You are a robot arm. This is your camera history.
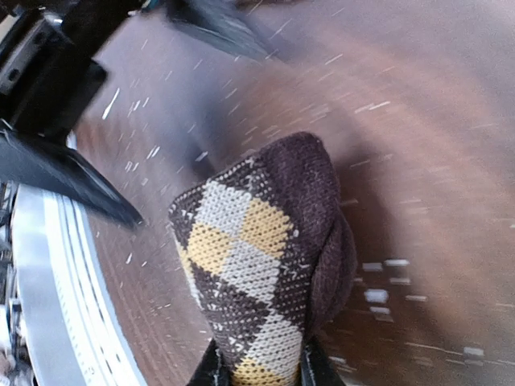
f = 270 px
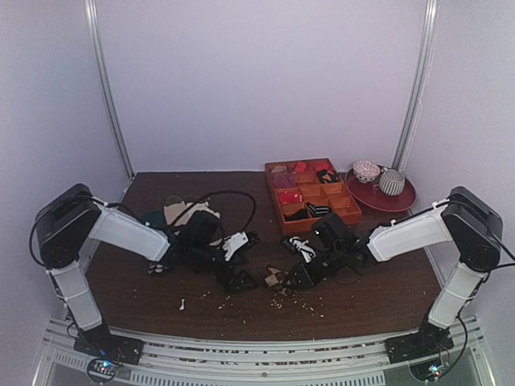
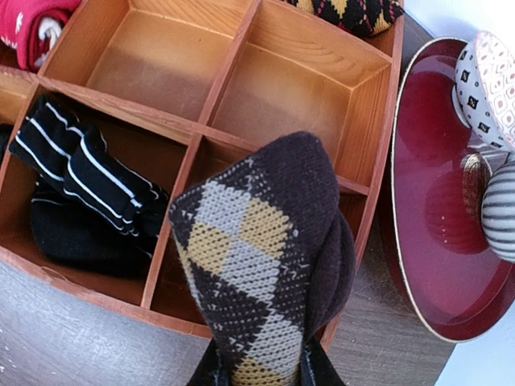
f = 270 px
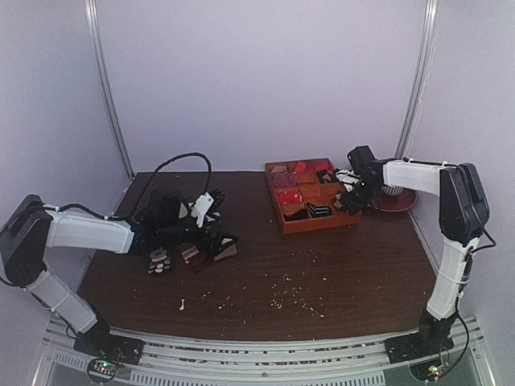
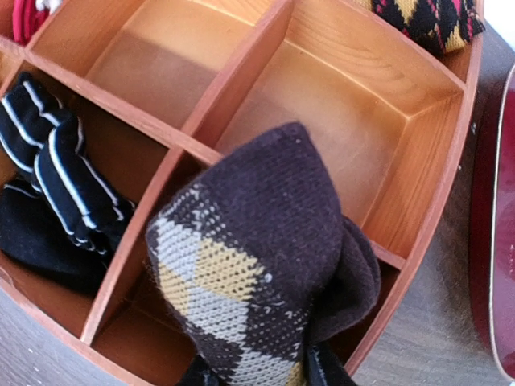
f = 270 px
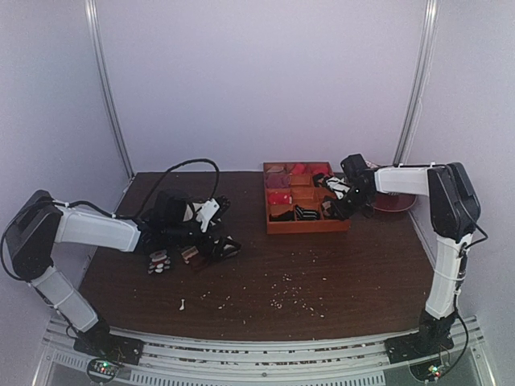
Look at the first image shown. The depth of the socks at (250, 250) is 6.8 cm.
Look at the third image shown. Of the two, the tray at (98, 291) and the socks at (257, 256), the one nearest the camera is the socks.
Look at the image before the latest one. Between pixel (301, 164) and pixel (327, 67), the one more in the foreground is pixel (301, 164).
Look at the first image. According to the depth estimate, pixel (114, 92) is 26.6 cm from the camera.
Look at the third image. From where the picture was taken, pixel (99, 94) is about 10.3 cm away.
